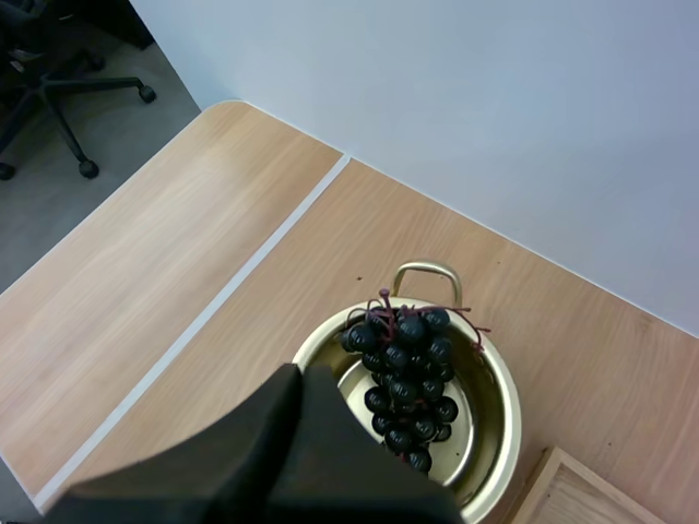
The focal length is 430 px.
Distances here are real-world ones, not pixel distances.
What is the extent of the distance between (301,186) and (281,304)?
0.473 ft

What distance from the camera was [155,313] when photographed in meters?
0.436

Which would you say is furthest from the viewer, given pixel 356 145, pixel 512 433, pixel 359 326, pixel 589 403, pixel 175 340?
pixel 356 145

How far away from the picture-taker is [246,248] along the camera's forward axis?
1.498 ft

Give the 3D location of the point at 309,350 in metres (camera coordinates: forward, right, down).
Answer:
(0.320, -0.032, 0.064)

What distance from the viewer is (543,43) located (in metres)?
0.235

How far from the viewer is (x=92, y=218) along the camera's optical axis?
50.7 cm

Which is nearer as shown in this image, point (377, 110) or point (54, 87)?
point (377, 110)

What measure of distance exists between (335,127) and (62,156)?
5.225 feet

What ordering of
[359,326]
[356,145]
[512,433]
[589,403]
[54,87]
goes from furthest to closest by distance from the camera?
[54,87] → [356,145] → [589,403] → [359,326] → [512,433]

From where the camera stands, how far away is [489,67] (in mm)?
271

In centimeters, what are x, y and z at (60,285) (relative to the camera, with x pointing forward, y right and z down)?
(46.9, -32.7, 2.2)

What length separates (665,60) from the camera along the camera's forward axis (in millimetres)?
203

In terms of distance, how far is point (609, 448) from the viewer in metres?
0.324

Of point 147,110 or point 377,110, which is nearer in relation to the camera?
point 377,110

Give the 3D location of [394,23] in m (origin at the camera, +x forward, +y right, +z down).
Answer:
(0.293, 0.030, -0.170)

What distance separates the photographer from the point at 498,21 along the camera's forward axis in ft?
0.793

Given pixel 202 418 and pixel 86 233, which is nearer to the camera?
pixel 202 418

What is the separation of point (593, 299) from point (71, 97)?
82.25 inches

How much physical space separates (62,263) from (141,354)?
0.166 meters

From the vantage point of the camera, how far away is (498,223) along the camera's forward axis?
40.8cm

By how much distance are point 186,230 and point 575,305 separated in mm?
408

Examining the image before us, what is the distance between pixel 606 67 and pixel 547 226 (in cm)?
16.0
